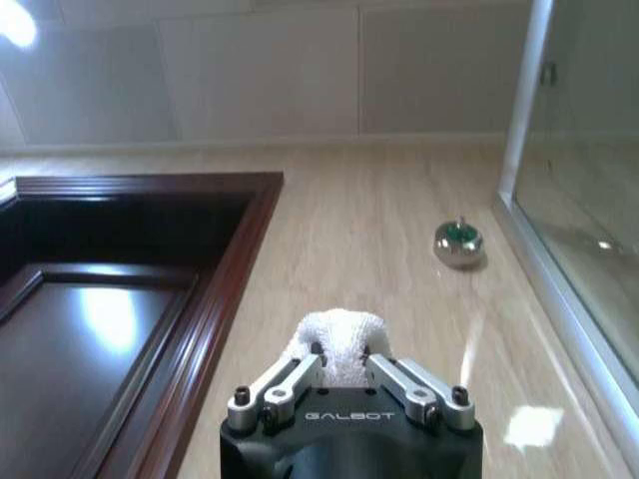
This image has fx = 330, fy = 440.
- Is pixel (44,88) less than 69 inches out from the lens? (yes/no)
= yes
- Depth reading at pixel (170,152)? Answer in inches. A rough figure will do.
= 45
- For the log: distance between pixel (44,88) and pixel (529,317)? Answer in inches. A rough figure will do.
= 60
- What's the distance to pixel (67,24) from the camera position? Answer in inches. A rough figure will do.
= 41
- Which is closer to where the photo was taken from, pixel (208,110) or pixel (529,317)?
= pixel (529,317)
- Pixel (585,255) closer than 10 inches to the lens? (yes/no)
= no
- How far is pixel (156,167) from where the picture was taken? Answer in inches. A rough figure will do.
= 42
